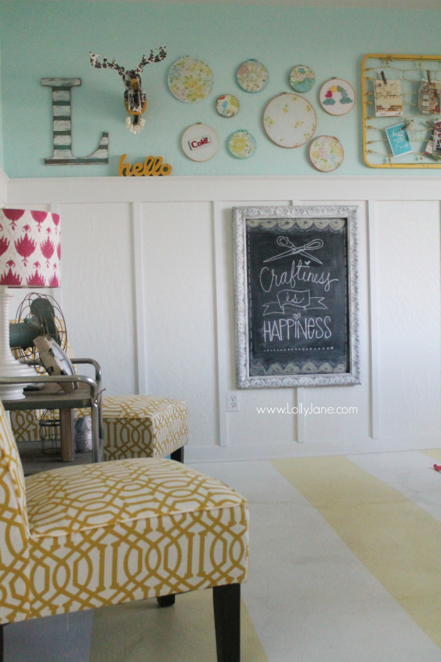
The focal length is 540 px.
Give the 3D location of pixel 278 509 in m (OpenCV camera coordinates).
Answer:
(0.25, 0.77, 2.32)

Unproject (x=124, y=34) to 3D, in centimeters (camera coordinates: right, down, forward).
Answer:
(-56, -173, 313)

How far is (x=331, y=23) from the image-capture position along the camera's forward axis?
3250 millimetres

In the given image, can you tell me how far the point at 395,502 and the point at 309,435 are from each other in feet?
3.21

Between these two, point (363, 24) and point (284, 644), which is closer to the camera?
point (284, 644)

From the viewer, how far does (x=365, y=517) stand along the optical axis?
7.13 ft

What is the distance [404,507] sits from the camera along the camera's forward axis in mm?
2281

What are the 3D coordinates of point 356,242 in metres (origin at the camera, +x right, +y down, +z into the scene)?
(0.83, -0.54, 3.28)

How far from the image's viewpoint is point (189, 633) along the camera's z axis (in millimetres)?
1390

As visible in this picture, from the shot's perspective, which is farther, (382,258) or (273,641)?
(382,258)

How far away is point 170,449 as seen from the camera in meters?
2.45

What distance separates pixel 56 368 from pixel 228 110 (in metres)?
2.06

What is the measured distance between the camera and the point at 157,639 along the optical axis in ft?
4.47

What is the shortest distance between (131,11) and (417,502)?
10.0 ft

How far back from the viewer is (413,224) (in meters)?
3.35

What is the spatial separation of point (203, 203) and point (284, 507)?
1.79 m

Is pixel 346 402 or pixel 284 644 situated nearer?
pixel 284 644

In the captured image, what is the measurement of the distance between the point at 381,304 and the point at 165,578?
2598mm

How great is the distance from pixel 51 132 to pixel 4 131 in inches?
10.5

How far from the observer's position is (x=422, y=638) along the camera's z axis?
1.33 m

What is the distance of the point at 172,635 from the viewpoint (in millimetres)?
1382
